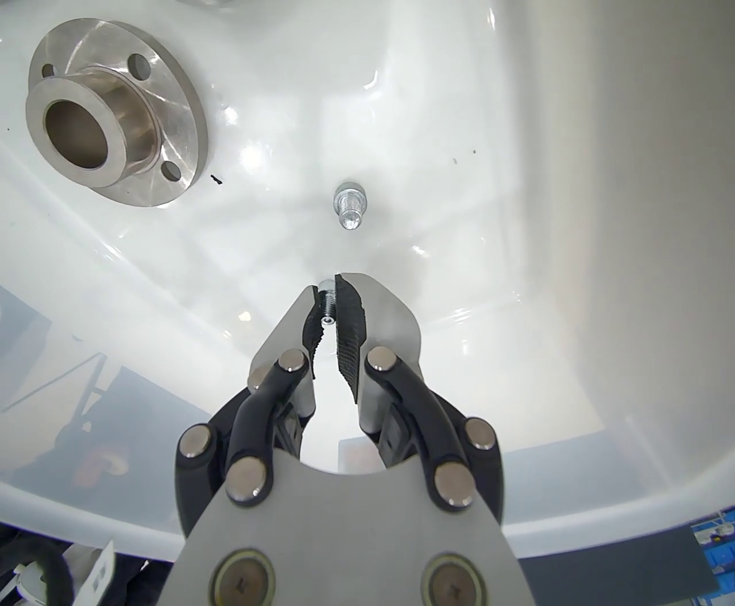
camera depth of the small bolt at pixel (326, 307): 4.9 inches
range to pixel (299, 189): 4.2 inches
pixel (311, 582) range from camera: 1.7 inches
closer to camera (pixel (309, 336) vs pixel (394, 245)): Pixel (309, 336)
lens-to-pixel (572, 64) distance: 3.0 inches
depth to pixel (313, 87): 3.3 inches
